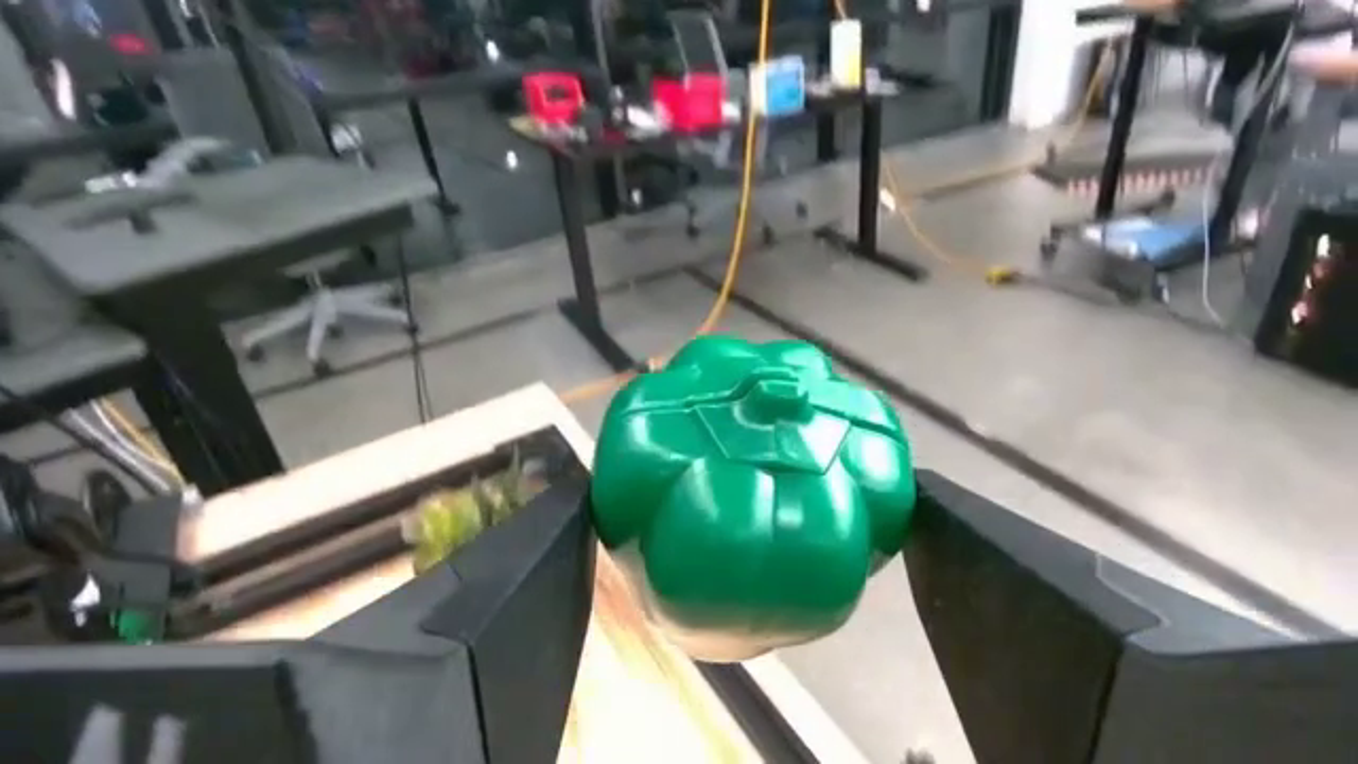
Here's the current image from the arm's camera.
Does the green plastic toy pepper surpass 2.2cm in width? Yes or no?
Yes.
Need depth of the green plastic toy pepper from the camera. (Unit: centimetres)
~8.8cm.
